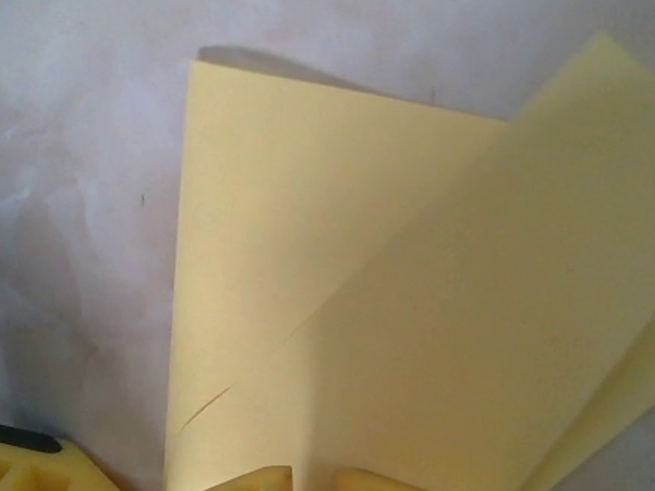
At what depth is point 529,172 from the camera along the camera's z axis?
6.5cm

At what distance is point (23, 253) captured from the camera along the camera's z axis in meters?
0.13

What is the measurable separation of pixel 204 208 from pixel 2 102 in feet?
0.19

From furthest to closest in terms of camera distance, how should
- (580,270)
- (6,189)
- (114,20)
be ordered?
1. (6,189)
2. (114,20)
3. (580,270)

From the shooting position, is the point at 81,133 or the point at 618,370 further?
the point at 81,133

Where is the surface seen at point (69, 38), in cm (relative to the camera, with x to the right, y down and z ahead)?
(-4.5, -3.6, 10.4)

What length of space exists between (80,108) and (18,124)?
21 mm

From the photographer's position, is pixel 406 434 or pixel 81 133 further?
pixel 81 133

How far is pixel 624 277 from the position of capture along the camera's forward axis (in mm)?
62

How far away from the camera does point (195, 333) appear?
3.96 inches

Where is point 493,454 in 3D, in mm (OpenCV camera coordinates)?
(21, 26, 73)

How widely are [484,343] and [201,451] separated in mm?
61

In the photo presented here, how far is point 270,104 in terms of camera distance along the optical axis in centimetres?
8.2

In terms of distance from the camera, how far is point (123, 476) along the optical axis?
4.89 inches

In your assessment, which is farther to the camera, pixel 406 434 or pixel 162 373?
pixel 162 373

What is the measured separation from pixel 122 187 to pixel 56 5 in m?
0.03

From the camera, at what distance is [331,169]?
3.09 inches

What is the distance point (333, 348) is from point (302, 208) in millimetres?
20

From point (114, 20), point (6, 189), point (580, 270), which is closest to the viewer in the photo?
point (580, 270)

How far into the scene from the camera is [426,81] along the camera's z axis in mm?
71

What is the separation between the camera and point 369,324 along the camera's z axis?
7.9 cm

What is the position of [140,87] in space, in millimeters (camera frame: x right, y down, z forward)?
(-31, -26, 97)

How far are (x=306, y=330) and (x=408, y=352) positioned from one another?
0.02 meters
